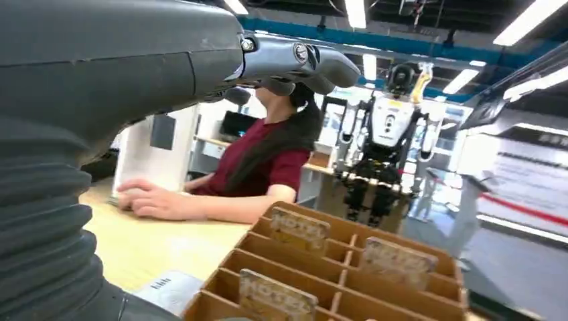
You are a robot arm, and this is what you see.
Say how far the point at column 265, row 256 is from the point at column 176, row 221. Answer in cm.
36.8 centimetres
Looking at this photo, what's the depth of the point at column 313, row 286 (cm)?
23.8 centimetres
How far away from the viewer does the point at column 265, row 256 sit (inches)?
10.8 inches
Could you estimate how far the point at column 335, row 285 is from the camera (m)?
0.235 metres
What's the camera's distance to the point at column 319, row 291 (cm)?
23.7 centimetres
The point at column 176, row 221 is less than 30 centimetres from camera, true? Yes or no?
no
